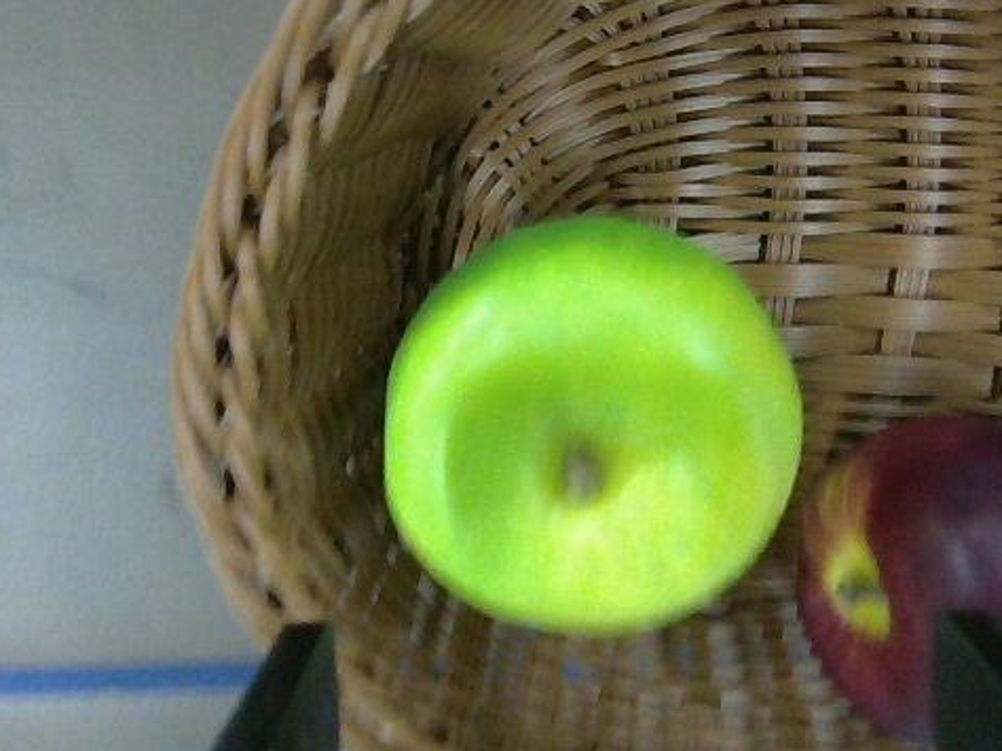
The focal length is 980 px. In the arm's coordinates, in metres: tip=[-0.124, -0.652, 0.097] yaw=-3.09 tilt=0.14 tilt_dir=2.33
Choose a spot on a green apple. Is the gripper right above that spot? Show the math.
Green apple: at (590, 432)
Spot straight below the gripper: (566, 425)
Gap right in the image ≈ -0.002 m
Gap up in the image ≈ 0.024 m
Image right, in the arm's axes = (cos(yaw), sin(yaw)) = (cos(-3.09), sin(-3.09)) = (-0.999, -0.052)
Image up, in the arm's axes = (-sin(yaw), cos(yaw)) = (0.052, -0.999)
Move = gap right · image right + gap up · image up = -0.002 · (-0.999, -0.052) + 0.024 · (0.052, -0.999) = (0.003, -0.024) m
Goal = tip + move = (-0.124, -0.652) + (0.003, -0.024) = (-0.121, -0.676) m
Distance to move = √(0.003² + (-0.024)²) = 0.024 m
Lined up (within 0.02 m)? 0.024 ≥ 0.02, so no
